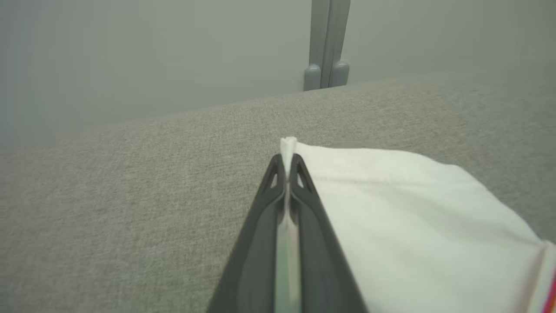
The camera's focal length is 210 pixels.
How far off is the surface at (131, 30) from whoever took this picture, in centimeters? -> In camera coordinates, the surface at (131, 30) has a depth of 36.4 cm.
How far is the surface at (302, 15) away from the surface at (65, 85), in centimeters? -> From the surface at (302, 15) to the surface at (65, 85) it is 49.9 cm.
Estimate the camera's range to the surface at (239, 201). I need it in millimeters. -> The camera sees the surface at (239, 201) at a depth of 127 mm.
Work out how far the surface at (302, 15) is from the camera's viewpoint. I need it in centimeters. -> The surface at (302, 15) has a depth from the camera of 38.3 cm.
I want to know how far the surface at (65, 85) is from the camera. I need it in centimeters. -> The range from the camera to the surface at (65, 85) is 41.8 cm.
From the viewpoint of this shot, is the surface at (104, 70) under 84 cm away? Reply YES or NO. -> YES.
